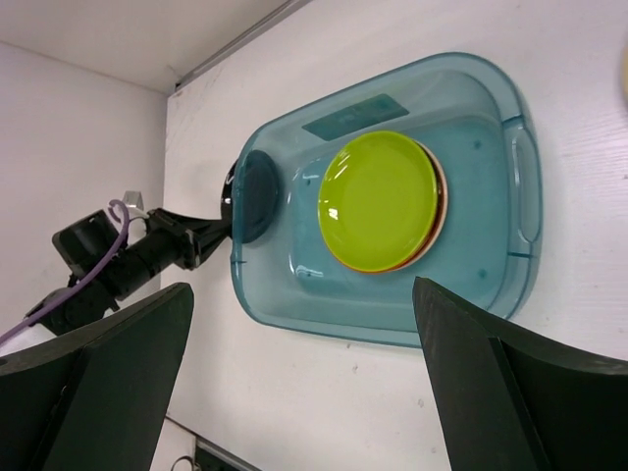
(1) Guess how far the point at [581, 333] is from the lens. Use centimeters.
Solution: 31.1 cm
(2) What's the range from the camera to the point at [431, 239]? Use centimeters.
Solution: 38.2 cm
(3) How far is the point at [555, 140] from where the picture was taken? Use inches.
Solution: 13.1 in
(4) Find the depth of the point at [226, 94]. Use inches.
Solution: 28.0 in
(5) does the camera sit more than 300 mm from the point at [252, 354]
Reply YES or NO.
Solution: YES
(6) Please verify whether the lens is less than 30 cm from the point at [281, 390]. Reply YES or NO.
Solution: NO
